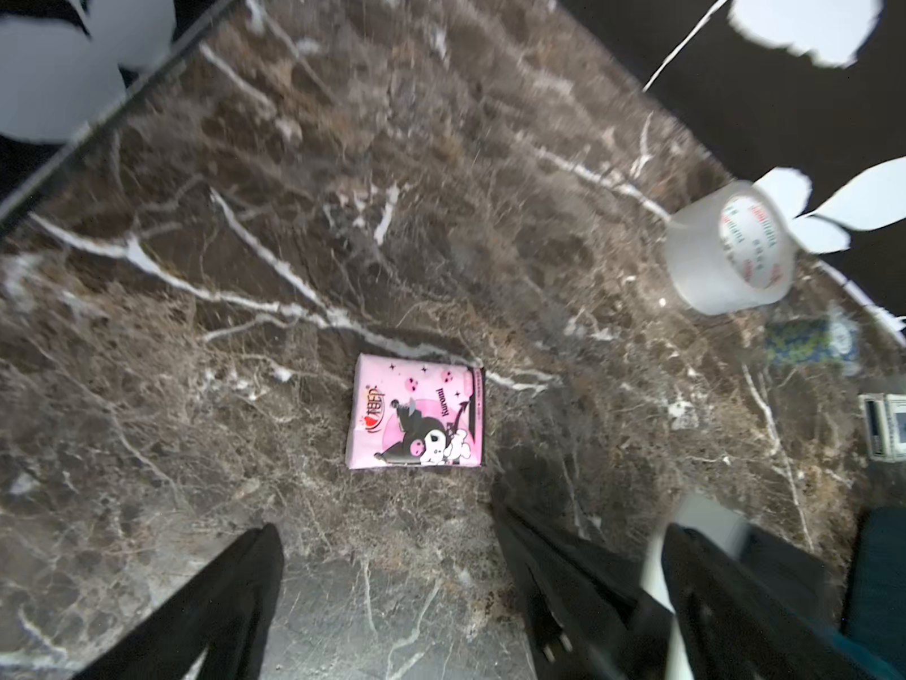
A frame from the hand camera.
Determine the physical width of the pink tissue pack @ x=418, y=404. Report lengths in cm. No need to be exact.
~7 centimeters.
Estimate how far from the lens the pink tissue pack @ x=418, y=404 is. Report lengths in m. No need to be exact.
~0.20 meters.
